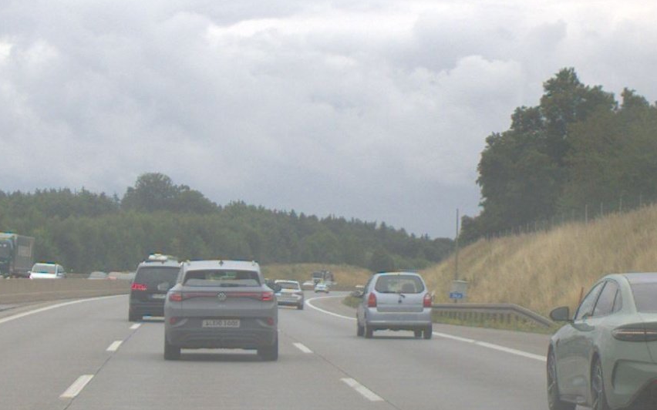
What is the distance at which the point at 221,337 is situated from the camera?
40.1 metres

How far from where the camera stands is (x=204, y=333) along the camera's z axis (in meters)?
40.1

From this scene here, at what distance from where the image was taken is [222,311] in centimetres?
4005

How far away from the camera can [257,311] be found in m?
40.1

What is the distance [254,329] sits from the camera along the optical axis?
132 ft
